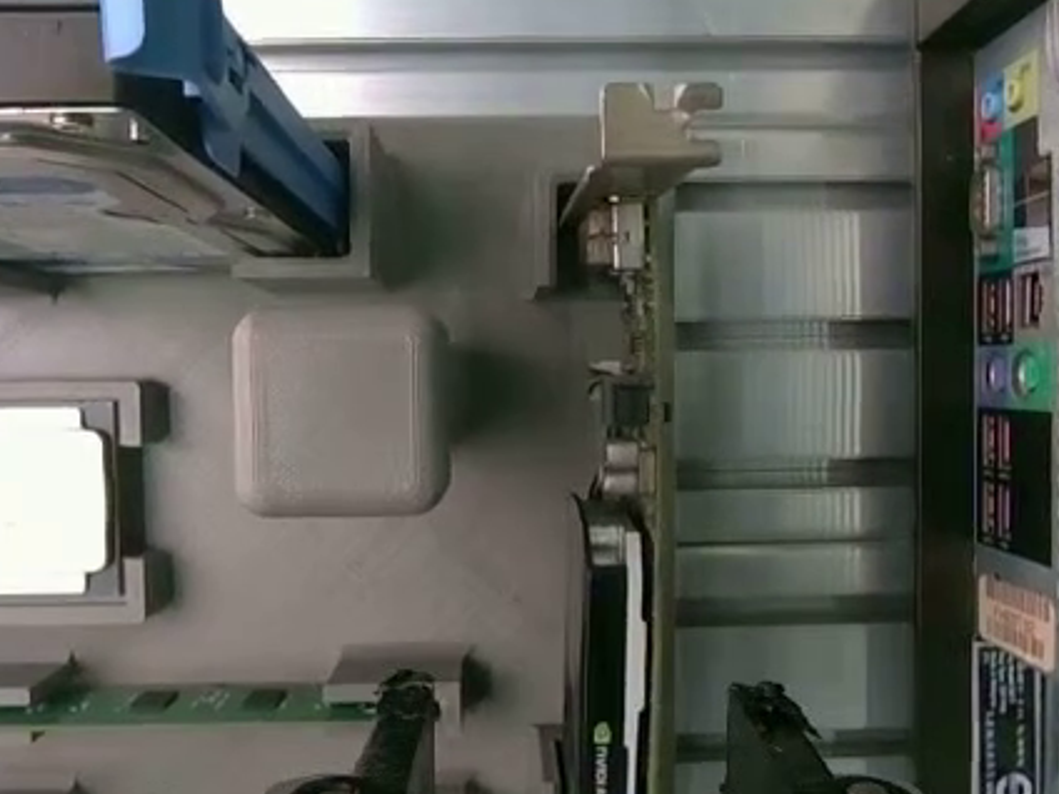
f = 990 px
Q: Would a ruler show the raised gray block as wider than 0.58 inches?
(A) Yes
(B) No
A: A
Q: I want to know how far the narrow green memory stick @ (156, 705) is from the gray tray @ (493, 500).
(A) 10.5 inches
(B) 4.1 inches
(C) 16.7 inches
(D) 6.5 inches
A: B
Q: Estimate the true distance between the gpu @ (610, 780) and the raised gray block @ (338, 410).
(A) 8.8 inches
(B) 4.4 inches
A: B
